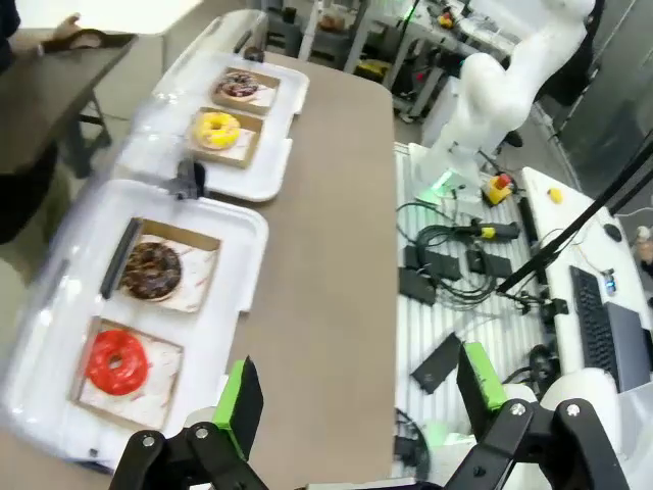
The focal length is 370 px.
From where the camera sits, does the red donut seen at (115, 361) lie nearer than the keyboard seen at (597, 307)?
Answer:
Yep.
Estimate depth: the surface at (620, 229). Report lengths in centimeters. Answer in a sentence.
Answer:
From where the picture was taken, the surface at (620, 229) is about 117 centimeters away.
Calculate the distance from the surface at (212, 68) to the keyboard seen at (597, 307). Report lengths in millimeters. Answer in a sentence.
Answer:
The distance separating the surface at (212, 68) and the keyboard seen at (597, 307) is roughly 1136 millimeters.
